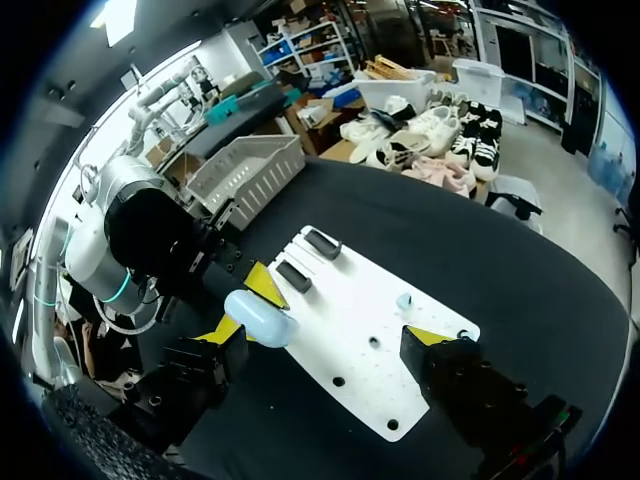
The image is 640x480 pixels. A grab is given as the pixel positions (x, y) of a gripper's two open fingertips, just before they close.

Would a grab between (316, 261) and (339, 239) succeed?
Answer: Yes

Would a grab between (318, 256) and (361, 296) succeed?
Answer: No

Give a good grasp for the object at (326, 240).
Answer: [[316, 260], [335, 238]]

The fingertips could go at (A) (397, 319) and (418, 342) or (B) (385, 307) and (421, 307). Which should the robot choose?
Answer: B

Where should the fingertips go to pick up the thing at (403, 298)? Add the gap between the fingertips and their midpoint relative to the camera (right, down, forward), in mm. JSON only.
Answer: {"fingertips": [[393, 297], [415, 316]], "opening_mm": 34, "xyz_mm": [89, 62, 218]}

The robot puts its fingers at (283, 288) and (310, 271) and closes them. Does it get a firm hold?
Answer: Yes

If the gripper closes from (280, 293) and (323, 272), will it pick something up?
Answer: Yes

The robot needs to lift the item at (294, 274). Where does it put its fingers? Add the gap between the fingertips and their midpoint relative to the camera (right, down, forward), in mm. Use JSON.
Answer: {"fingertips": [[288, 292], [308, 269]], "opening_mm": 42, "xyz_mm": [-36, 41, 287]}

